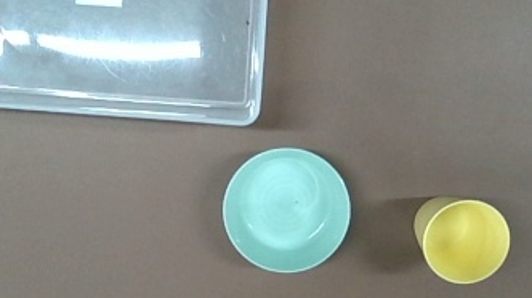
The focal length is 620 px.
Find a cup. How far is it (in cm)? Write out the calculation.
Pixel: (462, 234)
Opposite edges: (417, 240), (508, 240)
Apparent span = 508 - 417 = 91 px
Real span: about 7.9 cm
Depth = focal length * real span / apparent span = 620 * 7.9 / 91 = 53.8 cm
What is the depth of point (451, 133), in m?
0.616
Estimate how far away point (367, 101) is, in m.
0.611
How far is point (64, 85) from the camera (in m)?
0.608
